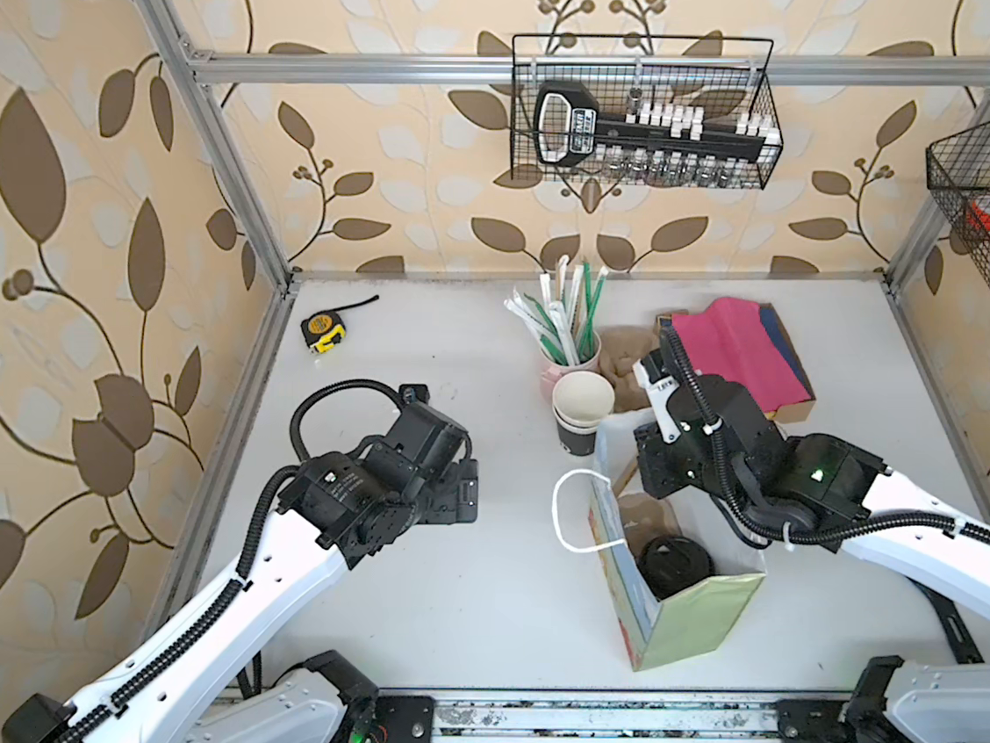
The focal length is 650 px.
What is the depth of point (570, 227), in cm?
117.3
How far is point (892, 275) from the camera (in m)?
1.242
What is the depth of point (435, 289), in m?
1.218
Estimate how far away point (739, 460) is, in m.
0.530
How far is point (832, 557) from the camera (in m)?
0.513
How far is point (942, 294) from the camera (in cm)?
116.6
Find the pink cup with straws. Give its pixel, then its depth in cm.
(567, 341), 89.1 cm
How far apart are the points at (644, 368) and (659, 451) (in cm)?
8.6
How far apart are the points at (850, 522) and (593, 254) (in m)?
0.818
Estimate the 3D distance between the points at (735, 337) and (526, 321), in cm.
34.7
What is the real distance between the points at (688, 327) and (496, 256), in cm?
38.5
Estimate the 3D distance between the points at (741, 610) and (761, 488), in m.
0.225
